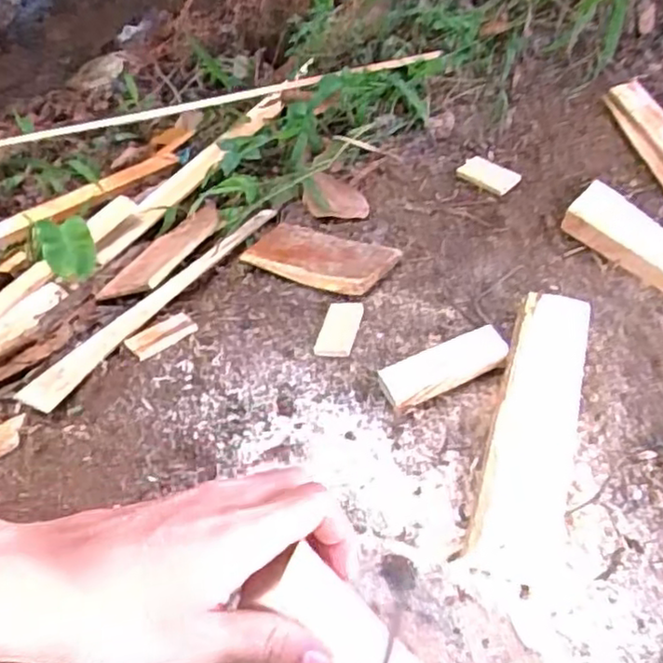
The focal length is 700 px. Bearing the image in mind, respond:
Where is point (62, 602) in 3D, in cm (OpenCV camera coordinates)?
(-10.1, 10.2, 26.2)

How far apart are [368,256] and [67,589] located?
1.881 feet

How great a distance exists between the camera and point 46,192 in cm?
125.8

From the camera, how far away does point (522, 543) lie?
0.549m

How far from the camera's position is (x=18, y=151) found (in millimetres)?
1303

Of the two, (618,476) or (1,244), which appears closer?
(618,476)

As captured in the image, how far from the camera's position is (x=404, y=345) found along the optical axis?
0.695 m

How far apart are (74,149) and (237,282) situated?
716mm

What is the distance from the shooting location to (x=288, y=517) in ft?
0.988

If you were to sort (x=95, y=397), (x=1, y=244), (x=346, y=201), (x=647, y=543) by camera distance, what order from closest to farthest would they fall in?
(x=647, y=543) < (x=95, y=397) < (x=346, y=201) < (x=1, y=244)

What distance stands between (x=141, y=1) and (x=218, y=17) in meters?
0.675

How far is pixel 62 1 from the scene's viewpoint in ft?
7.314

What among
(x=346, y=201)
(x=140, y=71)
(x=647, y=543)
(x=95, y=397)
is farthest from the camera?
(x=140, y=71)

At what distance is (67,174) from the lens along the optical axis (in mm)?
1274

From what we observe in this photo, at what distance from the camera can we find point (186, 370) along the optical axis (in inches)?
27.72

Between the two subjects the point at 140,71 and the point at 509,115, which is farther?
the point at 140,71

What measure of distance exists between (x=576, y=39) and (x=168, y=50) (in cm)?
106.2

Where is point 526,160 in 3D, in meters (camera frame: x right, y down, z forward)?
(0.247, -0.216, 0.884)

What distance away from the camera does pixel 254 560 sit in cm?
29.1

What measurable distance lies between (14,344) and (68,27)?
169.6 centimetres

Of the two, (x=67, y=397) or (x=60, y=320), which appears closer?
(x=67, y=397)

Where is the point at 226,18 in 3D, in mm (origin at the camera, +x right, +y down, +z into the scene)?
(-255, -764, 1702)

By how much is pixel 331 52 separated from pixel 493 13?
0.261m
